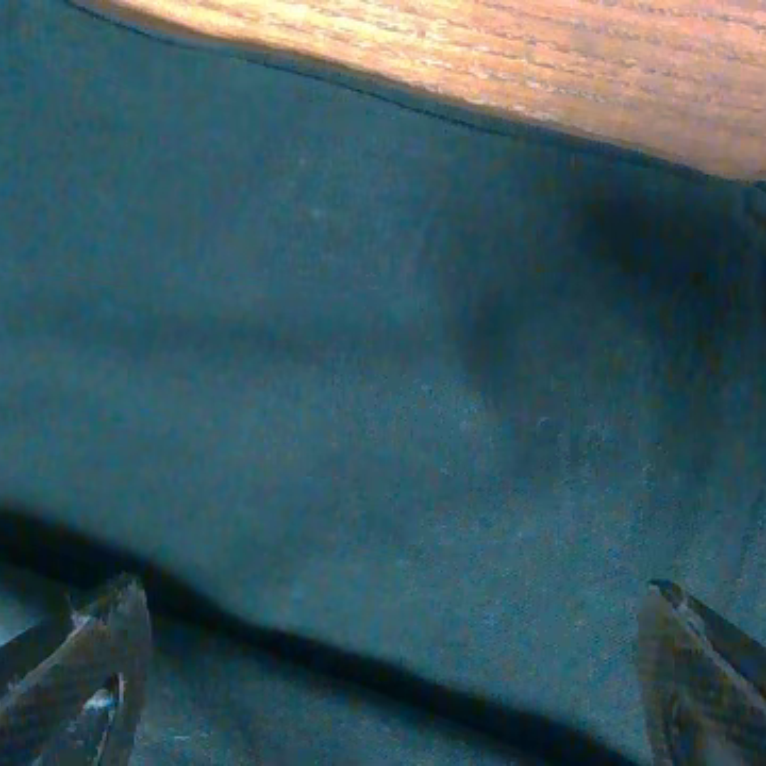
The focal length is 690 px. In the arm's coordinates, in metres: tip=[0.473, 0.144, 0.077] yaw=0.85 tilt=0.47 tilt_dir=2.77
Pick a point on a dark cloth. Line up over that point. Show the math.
Dark cloth: pixel (403, 362)
Where the gripper would land: (451, 519)
Gap right in the picture ~ -0.013 m
Gap up in the picture ~ 0.041 m
Picture right, in the arm's axes = (cos(yaw), sin(yaw)) = (cos(0.85), sin(0.85)) = (0.660, 0.751)
Picture up, in the arm's axes = (-sin(yaw), cos(yaw)) = (-0.751, 0.660)
Move = gap right * picture right + gap up * picture up = -0.013 * (0.660, 0.751) + 0.041 * (-0.751, 0.660) = (-0.039, 0.017) m
Goal = tip + move = (0.473, 0.144) + (-0.039, 0.017) = (0.434, 0.161) m
Distance to move = sqrt((-0.039)**2 + 0.017**2) = 0.043 m
Lined up already (within 0.02 m)? 0.043 >= 0.02, so no
